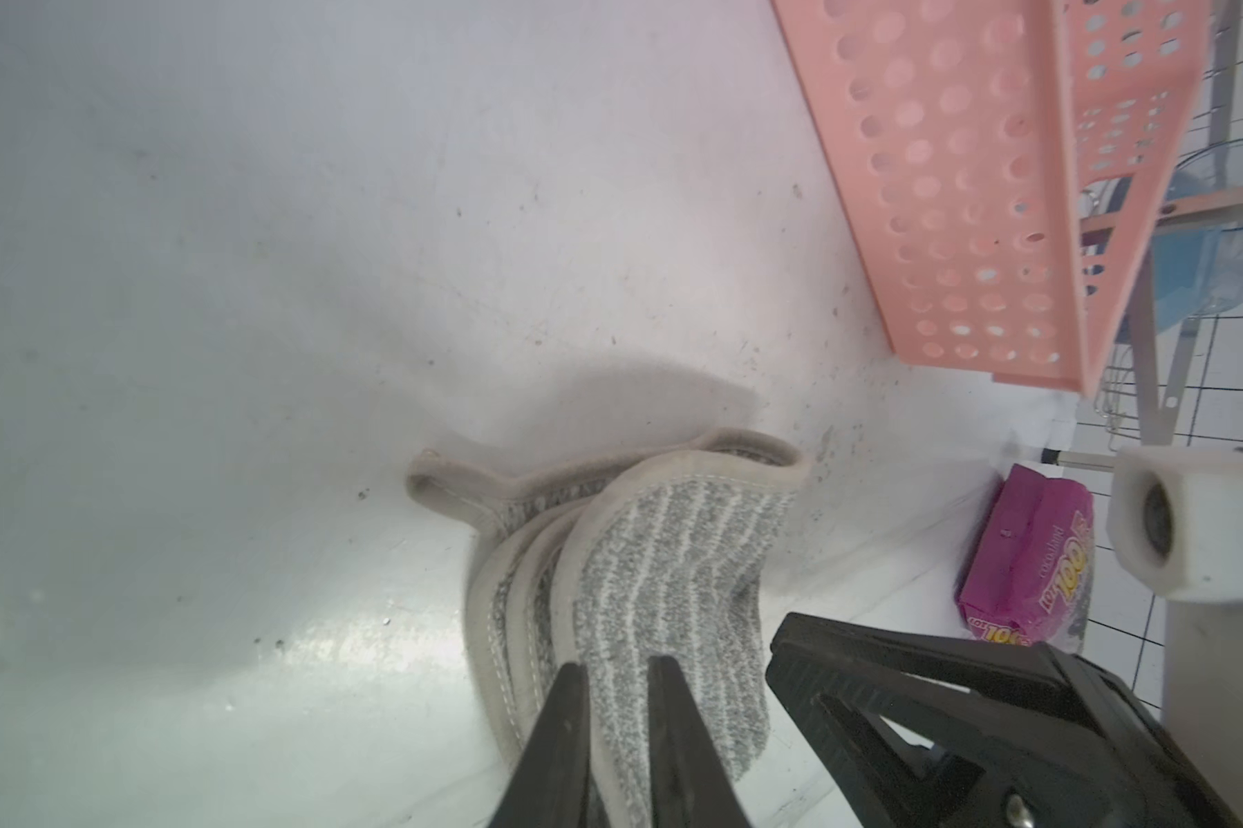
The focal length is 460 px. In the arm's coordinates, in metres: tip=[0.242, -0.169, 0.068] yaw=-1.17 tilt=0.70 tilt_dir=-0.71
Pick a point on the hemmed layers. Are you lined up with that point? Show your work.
Hemmed layers: pixel (670, 574)
Where the gripper would land if lowered vertically: (487, 575)
Offset right in the image ≈ 0.056 m
Offset up in the image ≈ -0.011 m
Image right, in the arm's axes = (cos(yaw), sin(yaw)) = (cos(-1.17), sin(-1.17)) = (0.390, -0.921)
Image up, in the arm's axes = (-sin(yaw), cos(yaw)) = (0.921, 0.390)
Move = offset right · image right + offset up · image up = 0.056 · (0.390, -0.921) + (-0.011) · (0.921, 0.390) = (0.012, -0.056) m
Target = tip + move = (0.242, -0.169) + (0.012, -0.056) = (0.254, -0.225) m
Length of the move = √(0.012² + (-0.056)²) = 0.057 m
Lined up (within 0.02 m)? 0.057 ≥ 0.02, so no
